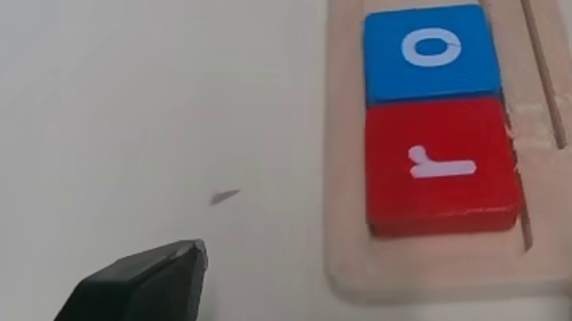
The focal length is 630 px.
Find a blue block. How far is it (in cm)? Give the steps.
Location: (423, 51)
Edges: (364, 58), (493, 48)
Span in pixels = √((493 − 364)² + (58 − 48)²) = 129 px
Real span ≈ 2.9 cm
Distance = focal length × real span ÷ span in pixels = 630 × 2.9 ÷ 129 = 14.2 cm
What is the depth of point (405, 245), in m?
0.125
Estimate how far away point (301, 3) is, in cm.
17.0
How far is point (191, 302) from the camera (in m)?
0.105
